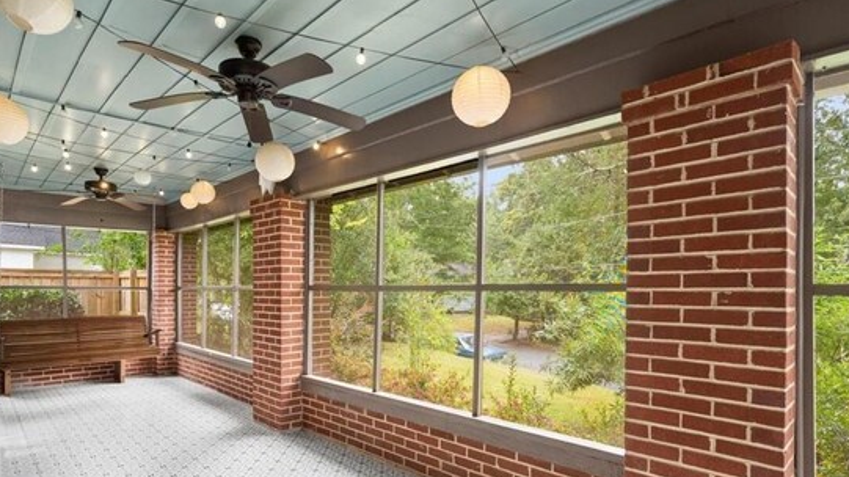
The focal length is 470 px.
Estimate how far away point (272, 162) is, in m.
3.127
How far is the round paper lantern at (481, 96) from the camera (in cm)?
210.7
